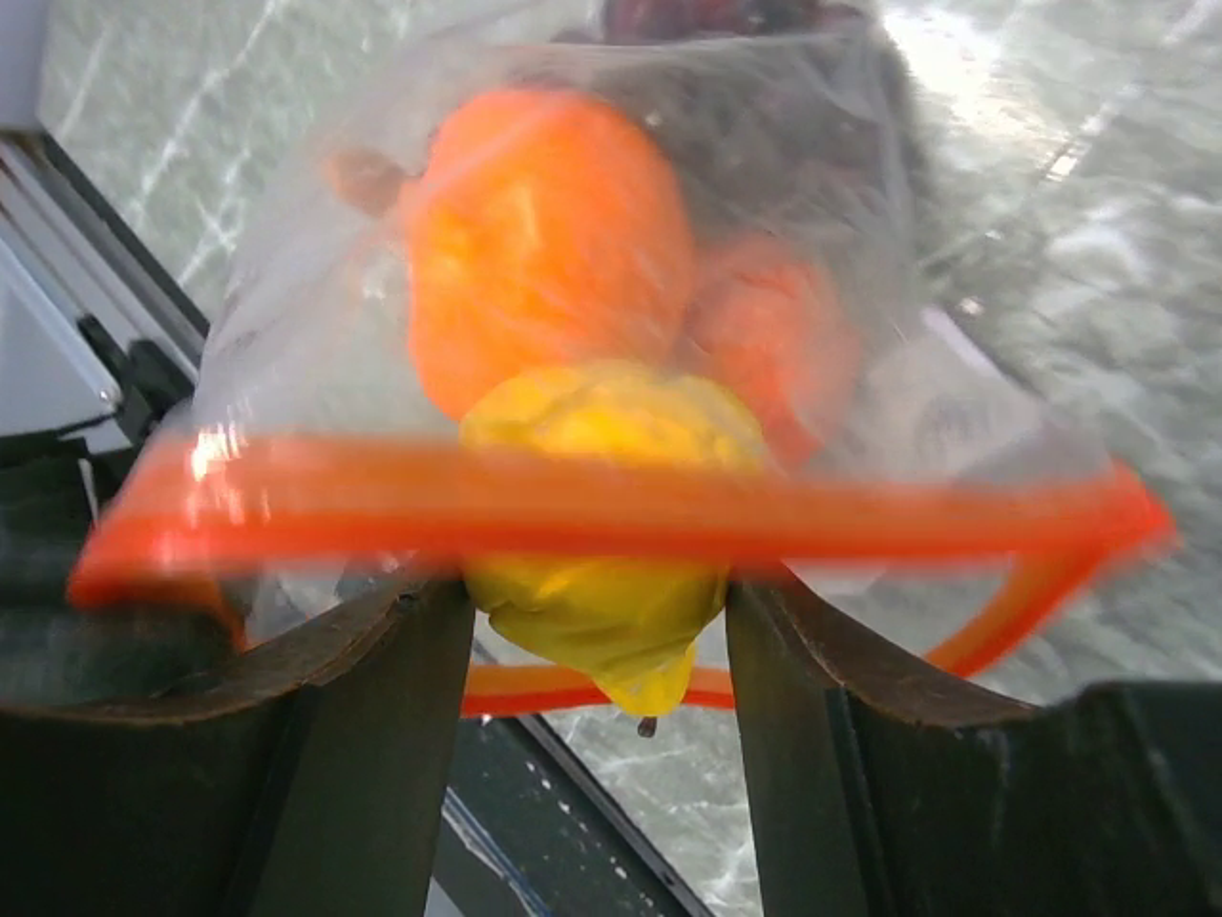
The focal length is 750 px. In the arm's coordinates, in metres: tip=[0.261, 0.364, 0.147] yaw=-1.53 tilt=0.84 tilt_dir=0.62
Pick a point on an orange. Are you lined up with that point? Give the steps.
Orange: pixel (545, 239)
Where the gripper would land if lowered vertically: (598, 547)
Error right in the picture ≈ -0.021 m
Error up in the picture ≈ 0.061 m
Picture right, in the arm's axes = (cos(yaw), sin(yaw)) = (cos(-1.53), sin(-1.53)) = (0.041, -0.999)
Picture up, in the arm's axes = (-sin(yaw), cos(yaw)) = (0.999, 0.041)
Move = error right × picture right + error up × picture up = -0.021 × (0.041, -0.999) + 0.061 × (0.999, 0.041) = (0.060, 0.023) m
Target = tip + move = (0.261, 0.364) + (0.060, 0.023) = (0.321, 0.387) m
Length of the move = √(0.060² + 0.023²) = 0.064 m
Lined up (within 0.02 m)? 0.064 ≥ 0.02, so no
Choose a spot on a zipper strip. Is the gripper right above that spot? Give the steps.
Zipper strip: pixel (573, 499)
Where the gripper would land if lowered vertically: (598, 547)
Error right in the picture ≈ 0.024 m (as if seen from straight overhead; perspective puts the point's pixel left of the landing spot)
Error up in the picture ≈ 0.022 m
Picture right, in the arm's axes = (cos(yaw), sin(yaw)) = (cos(-1.53), sin(-1.53)) = (0.041, -0.999)
Picture up, in the arm's axes = (-sin(yaw), cos(yaw)) = (0.999, 0.041)
Move = error right × picture right + error up × picture up = 0.024 × (0.041, -0.999) + 0.022 × (0.999, 0.041) = (0.023, -0.023) m
Target = tip + move = (0.261, 0.364) + (0.023, -0.023) = (0.284, 0.341) m
Length of the move = √(0.023² + (-0.023)²) = 0.033 m
Lined up (within 0.02 m)? 0.033 ≥ 0.02, so no
